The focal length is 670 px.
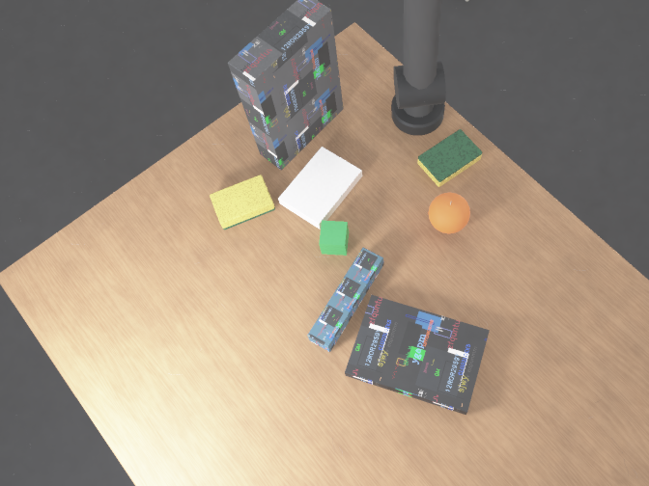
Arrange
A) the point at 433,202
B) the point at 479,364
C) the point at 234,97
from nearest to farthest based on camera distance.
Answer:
the point at 479,364
the point at 433,202
the point at 234,97

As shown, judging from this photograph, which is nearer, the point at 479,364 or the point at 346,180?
the point at 479,364

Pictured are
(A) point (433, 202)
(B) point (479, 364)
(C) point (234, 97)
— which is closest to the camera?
(B) point (479, 364)

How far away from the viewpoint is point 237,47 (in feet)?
7.94

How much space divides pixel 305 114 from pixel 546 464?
73.6cm

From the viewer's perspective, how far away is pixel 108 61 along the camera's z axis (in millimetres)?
2450

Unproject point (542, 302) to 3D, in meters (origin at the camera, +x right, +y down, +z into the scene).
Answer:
(0.381, 0.104, 1.152)

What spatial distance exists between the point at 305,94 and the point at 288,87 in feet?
0.21

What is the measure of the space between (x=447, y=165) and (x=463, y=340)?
1.118 feet

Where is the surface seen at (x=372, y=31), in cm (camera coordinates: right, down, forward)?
(17.2, -76.2, 239.5)

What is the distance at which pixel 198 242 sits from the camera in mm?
1264

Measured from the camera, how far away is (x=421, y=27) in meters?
1.07

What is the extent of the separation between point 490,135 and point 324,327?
4.183ft

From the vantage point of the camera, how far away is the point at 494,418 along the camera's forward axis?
108.2cm

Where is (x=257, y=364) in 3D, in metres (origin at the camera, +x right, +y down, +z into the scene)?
(-0.115, 0.210, 1.158)

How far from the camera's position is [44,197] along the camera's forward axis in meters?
2.24

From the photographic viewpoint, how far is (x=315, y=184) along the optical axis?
1.26 metres

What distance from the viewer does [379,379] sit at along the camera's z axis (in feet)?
3.61

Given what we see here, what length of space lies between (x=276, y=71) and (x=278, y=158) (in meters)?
0.22

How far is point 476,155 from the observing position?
1.25 metres

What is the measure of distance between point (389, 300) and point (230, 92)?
1.42 m
